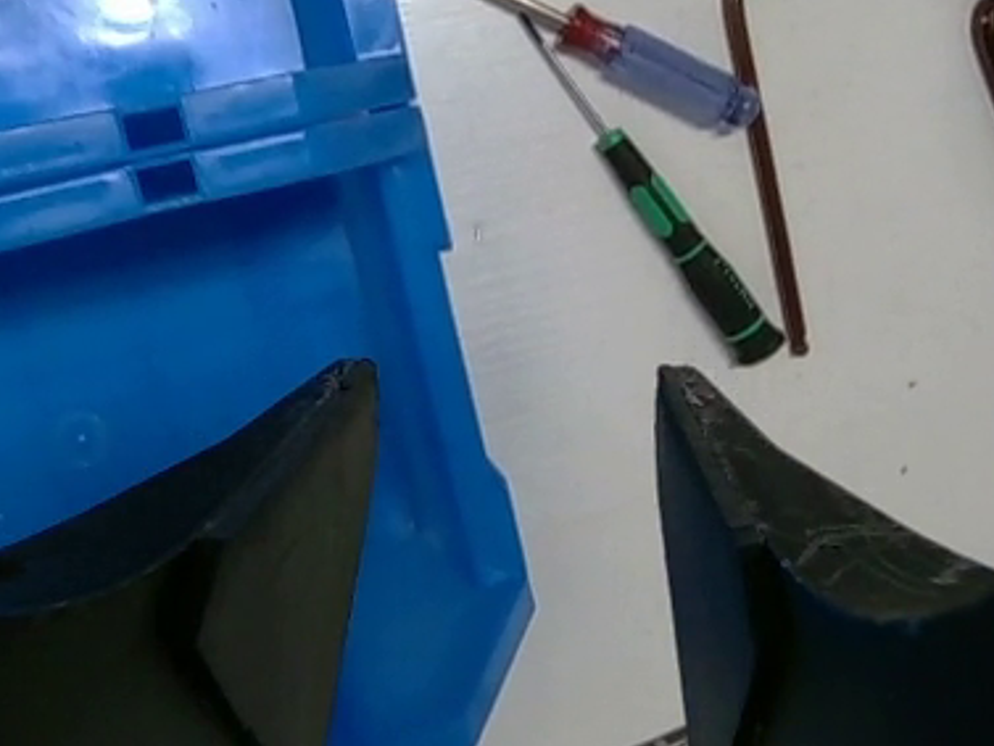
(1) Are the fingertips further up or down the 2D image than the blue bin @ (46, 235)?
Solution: The fingertips are further down in the 2D image.
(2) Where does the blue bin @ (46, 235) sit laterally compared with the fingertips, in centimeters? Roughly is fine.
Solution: From here, 9 centimeters left.
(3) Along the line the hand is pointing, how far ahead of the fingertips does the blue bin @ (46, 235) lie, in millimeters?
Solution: Approx. 52 millimeters.
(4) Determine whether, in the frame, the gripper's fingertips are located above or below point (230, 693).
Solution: In the frame, the gripper's fingertips are above point (230, 693).
